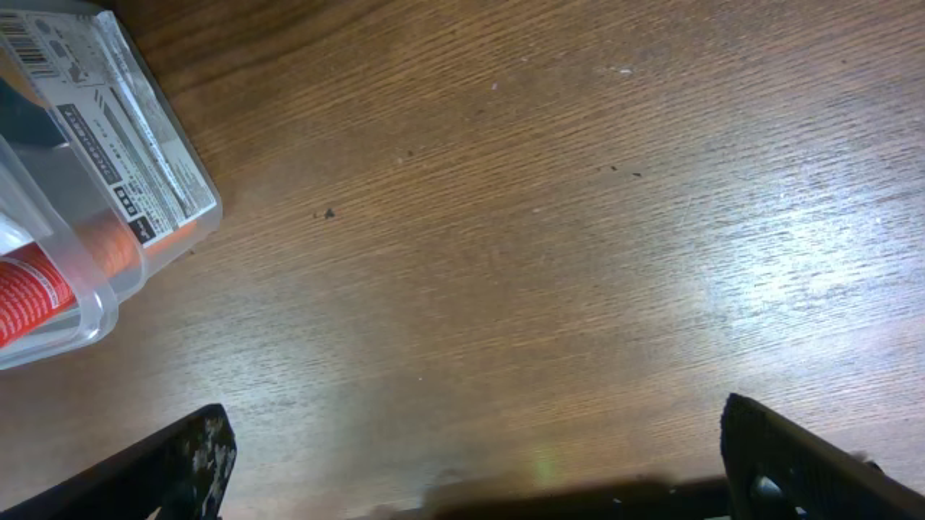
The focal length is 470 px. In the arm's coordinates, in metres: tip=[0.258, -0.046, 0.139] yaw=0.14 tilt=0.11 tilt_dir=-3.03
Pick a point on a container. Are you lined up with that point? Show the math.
Container: pixel (107, 189)
Where the gripper would land: (493, 205)
Gap right in the picture ≈ -0.146 m
Gap up in the picture ≈ 0.021 m
Picture right, in the arm's axes = (cos(yaw), sin(yaw)) = (cos(0.14), sin(0.14)) = (0.990, 0.140)
Picture up, in the arm's axes = (-sin(yaw), cos(yaw)) = (-0.140, 0.990)
Move = gap right × picture right + gap up × picture up = -0.146 × (0.990, 0.140) + 0.021 × (-0.140, 0.990) = (-0.147, 0.000) m
Goal = tip + move = (0.258, -0.046) + (-0.147, 0.000) = (0.111, -0.046) m
Distance to move = √((-0.147)² + 0.000²) = 0.147 m
Lined up (within 0.02 m)? 0.147 ≥ 0.02, so no
